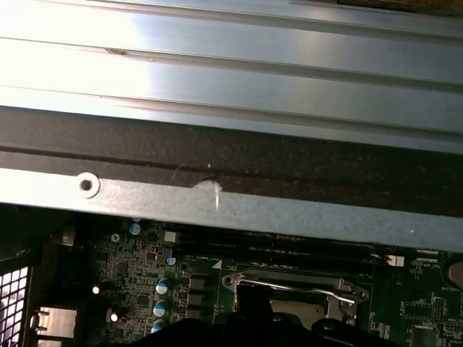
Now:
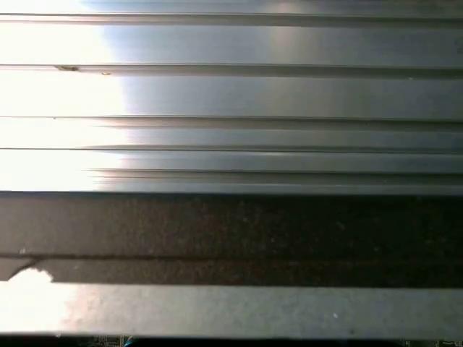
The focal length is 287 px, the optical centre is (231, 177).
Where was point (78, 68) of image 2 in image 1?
[127, 52]
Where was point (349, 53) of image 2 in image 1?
[373, 61]
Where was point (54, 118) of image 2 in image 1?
[100, 96]
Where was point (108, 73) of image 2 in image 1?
[153, 60]
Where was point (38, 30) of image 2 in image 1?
[95, 16]
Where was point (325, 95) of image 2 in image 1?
[347, 97]
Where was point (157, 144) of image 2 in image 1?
hidden
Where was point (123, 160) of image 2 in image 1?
hidden
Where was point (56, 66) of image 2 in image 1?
[106, 49]
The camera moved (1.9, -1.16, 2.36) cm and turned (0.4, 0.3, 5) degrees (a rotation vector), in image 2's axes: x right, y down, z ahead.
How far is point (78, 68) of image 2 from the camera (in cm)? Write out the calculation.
Same point in image 1: (127, 52)
Lens distortion: small
With the camera's turn undone = (127, 52) rotated by (-0.4, -0.3, -5) degrees = (115, 64)
Disparity in x = 115 - 78 = 37 px
Pixels from centre = 115 - 231 = -116 px
Depth = (focal length * move right - pixels from centre * move ahead) / disparity = (287 * 1.9 - (-116) * 2.36) / 37 = (545.3 - (-273.76)) / 37 = 819.06 / 37 = 22.1 cm
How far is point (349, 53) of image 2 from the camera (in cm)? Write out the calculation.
Same point in image 1: (373, 61)
Lens distortion: small
With the camera's turn undone = (373, 61) rotated by (-0.4, -0.3, -5) degrees = (360, 52)
Disparity in x = 360 - 349 = 11 px
Pixels from centre = 360 - 231 = 129 px
Depth = (focal length * move right - pixels from centre * move ahead) / disparity = (287 * 1.9 - 129 * 2.36) / 11 = (545.3 - 304.44) / 11 = 240.86 / 11 = 21.9 cm
